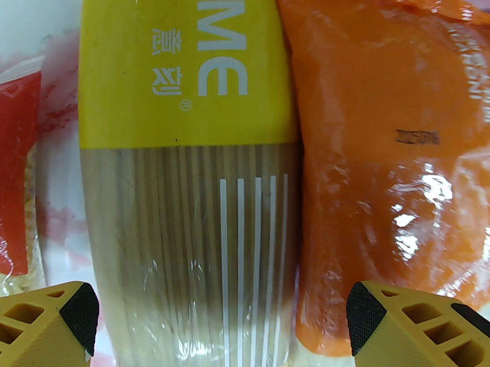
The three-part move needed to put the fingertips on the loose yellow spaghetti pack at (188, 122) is 0.1 inches left, 1.9 inches up and 1.0 inches forward.
